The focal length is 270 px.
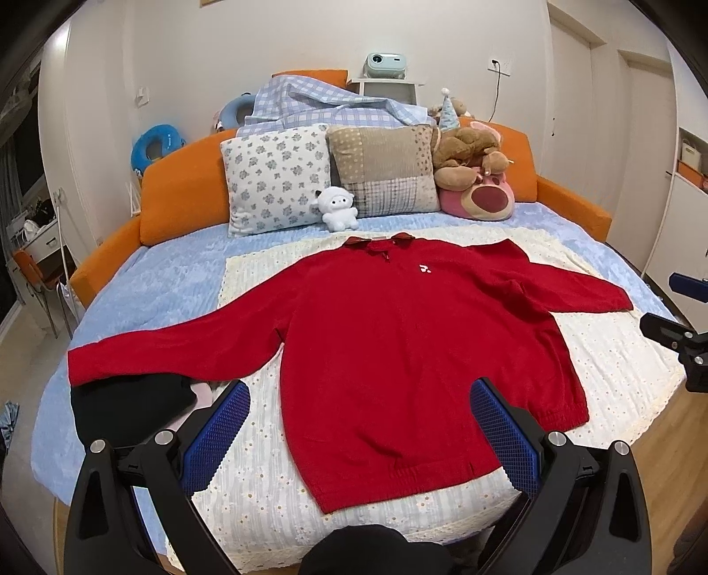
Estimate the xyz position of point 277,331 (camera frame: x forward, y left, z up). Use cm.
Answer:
(51.3, 15.4, -5.5)

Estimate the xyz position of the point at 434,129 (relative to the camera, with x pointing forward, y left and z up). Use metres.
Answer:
(0.897, -0.313, 0.697)

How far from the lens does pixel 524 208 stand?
3.595 feet

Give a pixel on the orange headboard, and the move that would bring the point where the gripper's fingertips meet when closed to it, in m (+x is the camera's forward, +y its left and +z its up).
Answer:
[186,190], offset (0.790, 0.725, 0.513)

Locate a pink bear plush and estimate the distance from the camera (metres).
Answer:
(482, 199), 0.943 metres

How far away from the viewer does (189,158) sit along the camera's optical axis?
90.2 cm

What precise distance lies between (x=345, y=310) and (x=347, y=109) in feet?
2.999

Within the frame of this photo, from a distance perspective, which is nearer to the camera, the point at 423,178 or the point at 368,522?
the point at 368,522

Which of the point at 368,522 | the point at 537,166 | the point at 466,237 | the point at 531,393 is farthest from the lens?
the point at 537,166

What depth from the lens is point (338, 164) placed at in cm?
90.6

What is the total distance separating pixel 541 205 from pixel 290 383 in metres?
1.413

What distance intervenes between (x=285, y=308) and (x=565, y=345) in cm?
58.2

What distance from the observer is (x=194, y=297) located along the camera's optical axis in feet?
2.167

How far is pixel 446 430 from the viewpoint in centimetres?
34.1

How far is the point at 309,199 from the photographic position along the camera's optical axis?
90.5 cm

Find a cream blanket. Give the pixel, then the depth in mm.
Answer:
(266, 487), 305 mm

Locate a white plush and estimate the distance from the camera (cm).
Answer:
[339, 208], 89.9 cm

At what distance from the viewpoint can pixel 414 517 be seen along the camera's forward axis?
0.853 feet

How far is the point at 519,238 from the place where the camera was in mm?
819

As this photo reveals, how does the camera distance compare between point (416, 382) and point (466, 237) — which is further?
point (466, 237)

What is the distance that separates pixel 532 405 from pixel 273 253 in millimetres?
773

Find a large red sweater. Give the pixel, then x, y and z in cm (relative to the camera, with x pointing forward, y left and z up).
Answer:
(398, 345), at (47.4, -7.5, -7.5)
